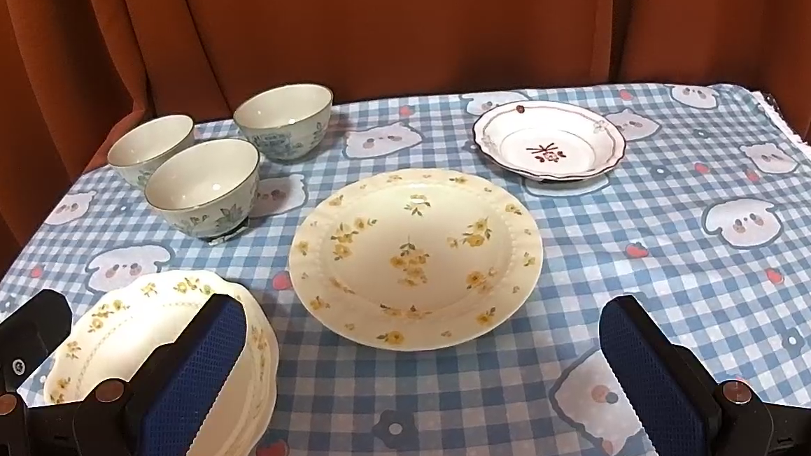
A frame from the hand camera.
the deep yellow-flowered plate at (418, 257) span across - 20.2 cm
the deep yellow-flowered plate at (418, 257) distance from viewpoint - 36.9 cm
